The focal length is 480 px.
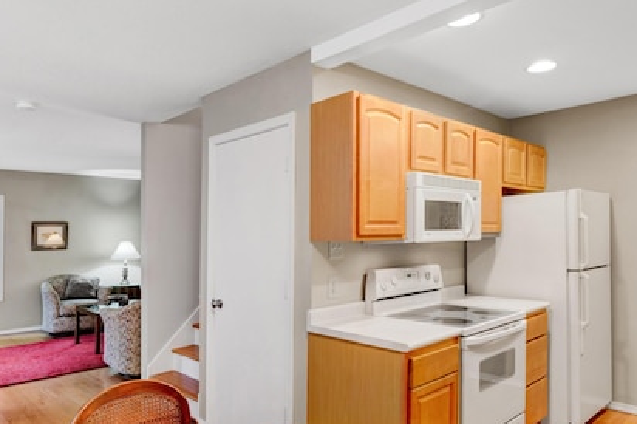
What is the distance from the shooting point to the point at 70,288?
651cm

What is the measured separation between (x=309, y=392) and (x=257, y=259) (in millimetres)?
815

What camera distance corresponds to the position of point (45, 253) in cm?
672

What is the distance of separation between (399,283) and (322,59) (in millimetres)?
1418

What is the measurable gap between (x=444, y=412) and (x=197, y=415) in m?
1.81

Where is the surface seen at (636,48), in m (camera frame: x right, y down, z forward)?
(1.71, -0.88, 2.85)

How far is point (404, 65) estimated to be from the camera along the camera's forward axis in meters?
2.93

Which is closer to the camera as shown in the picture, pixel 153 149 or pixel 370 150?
pixel 370 150

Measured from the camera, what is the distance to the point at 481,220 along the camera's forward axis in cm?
336

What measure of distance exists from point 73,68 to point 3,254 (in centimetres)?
488

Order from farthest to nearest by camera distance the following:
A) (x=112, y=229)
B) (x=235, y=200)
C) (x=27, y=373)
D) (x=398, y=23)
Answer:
(x=112, y=229) → (x=27, y=373) → (x=235, y=200) → (x=398, y=23)

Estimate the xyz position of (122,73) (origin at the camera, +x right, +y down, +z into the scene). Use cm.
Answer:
(-119, -83, 284)

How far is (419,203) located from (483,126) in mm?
1694

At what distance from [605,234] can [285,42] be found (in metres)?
2.76

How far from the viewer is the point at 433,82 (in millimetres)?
3264

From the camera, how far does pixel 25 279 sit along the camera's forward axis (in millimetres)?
6497

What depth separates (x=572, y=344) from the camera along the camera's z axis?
131 inches

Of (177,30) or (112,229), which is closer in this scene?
(177,30)

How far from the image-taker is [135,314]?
4.33 metres

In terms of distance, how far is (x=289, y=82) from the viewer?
2704 millimetres

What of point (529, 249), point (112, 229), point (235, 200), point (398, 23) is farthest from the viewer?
point (112, 229)

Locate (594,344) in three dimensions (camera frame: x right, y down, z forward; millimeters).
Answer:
(1911, 933, 3521)
